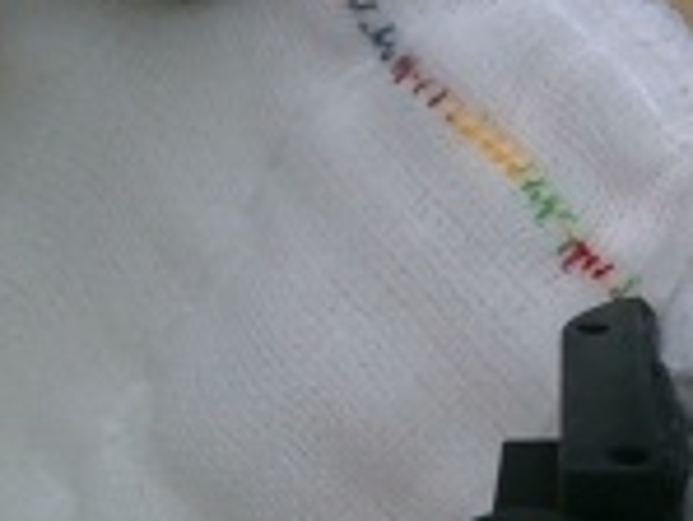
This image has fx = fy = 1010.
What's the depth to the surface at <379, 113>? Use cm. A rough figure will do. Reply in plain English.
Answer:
From where the picture was taken, the surface at <379, 113> is about 11 cm away.
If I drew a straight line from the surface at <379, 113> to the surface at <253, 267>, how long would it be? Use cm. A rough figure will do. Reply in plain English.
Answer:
The distance from the surface at <379, 113> to the surface at <253, 267> is 2 cm.
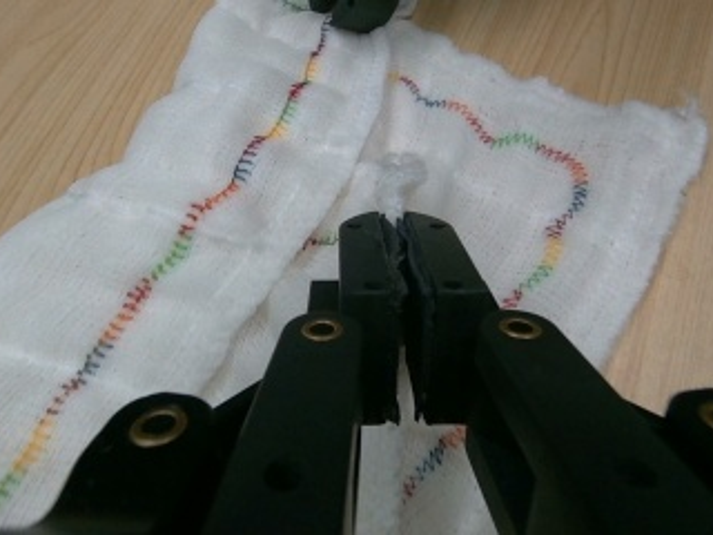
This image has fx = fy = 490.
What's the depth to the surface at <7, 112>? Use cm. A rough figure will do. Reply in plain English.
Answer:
From where the picture was taken, the surface at <7, 112> is about 21 cm away.
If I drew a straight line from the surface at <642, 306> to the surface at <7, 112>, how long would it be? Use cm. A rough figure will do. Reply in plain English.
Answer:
The distance from the surface at <642, 306> to the surface at <7, 112> is 25 cm.
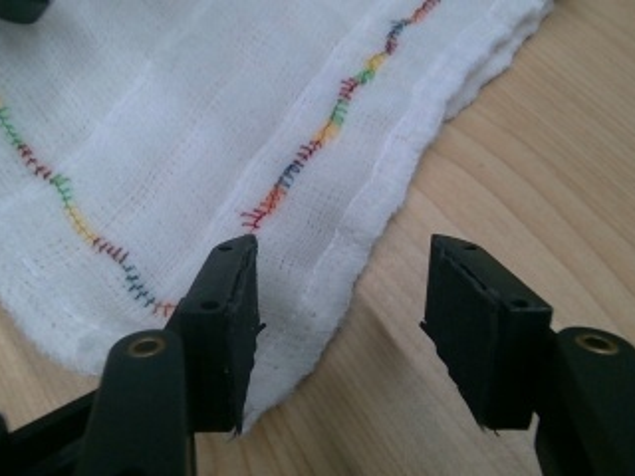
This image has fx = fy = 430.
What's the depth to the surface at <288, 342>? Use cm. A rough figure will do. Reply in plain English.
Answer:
From where the picture was taken, the surface at <288, 342> is about 10 cm away.
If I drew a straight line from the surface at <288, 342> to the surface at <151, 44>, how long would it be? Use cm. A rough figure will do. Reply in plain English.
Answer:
The distance from the surface at <288, 342> to the surface at <151, 44> is 11 cm.
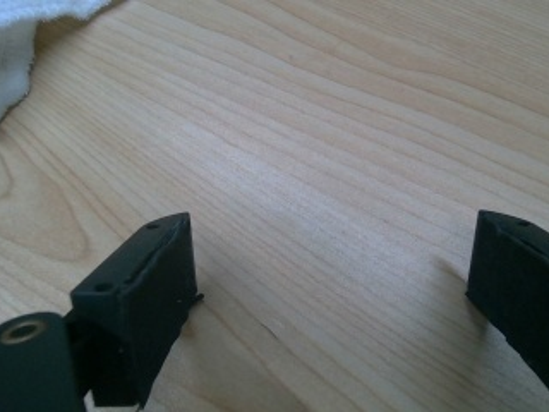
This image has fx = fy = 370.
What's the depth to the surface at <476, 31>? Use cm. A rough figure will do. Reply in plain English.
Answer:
From where the picture was taken, the surface at <476, 31> is about 16 cm away.
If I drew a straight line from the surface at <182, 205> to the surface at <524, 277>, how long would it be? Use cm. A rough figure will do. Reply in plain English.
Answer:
The distance from the surface at <182, 205> to the surface at <524, 277> is 9 cm.
